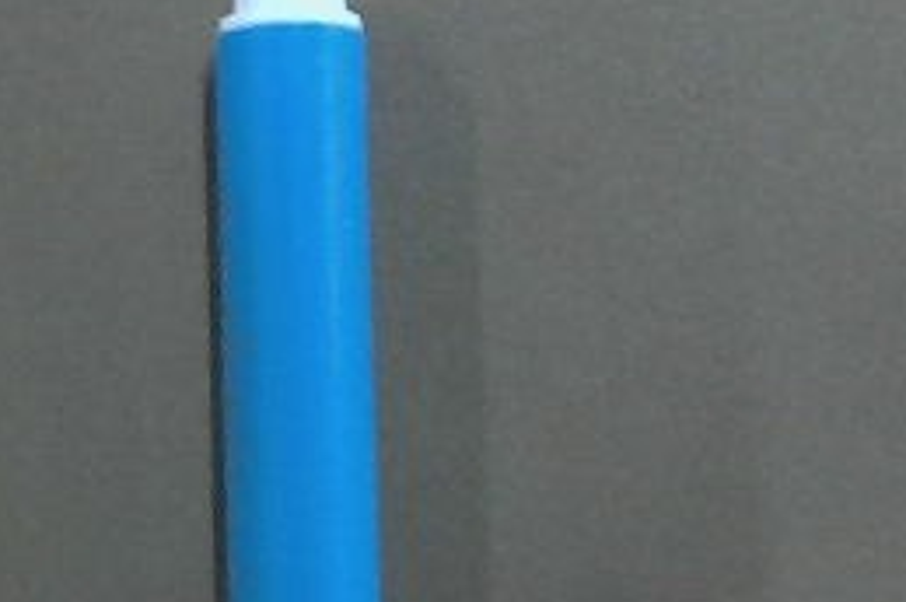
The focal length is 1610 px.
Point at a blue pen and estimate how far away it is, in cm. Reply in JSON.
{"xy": [288, 61], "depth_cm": 16.6}
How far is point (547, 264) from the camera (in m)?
0.177
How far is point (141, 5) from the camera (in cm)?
18.1
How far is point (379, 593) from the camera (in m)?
0.165
